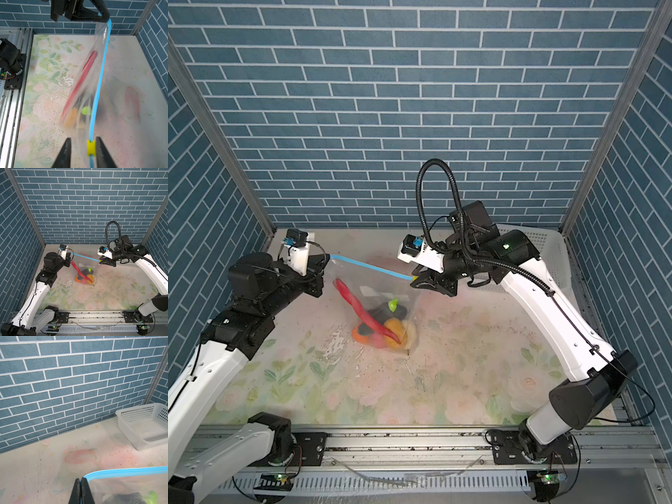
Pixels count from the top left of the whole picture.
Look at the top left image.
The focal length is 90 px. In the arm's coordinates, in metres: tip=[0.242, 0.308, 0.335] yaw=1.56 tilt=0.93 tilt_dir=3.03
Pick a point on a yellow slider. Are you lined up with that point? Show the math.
Yellow slider: at (91, 148)
Spot straight below the gripper: (80, 142)
Gap right in the image ≈ 0.007 m
Gap up in the image ≈ -0.004 m
Image right, in the arm's axes = (cos(yaw), sin(yaw)) = (cos(1.56), sin(1.56)) = (0.011, 1.000)
Image up, in the arm's axes = (-sin(yaw), cos(yaw)) = (-1.000, 0.011)
Move = gap right · image right + gap up · image up = 0.007 · (0.011, 1.000) + (-0.004) · (-1.000, 0.011) = (0.004, 0.007) m
Goal = tip + move = (0.242, 0.308) + (0.004, 0.007) = (0.246, 0.315) m
Length of the move = √(0.004² + 0.007²) = 0.008 m
Lined up (within 0.02 m)? 0.008 < 0.02, so yes
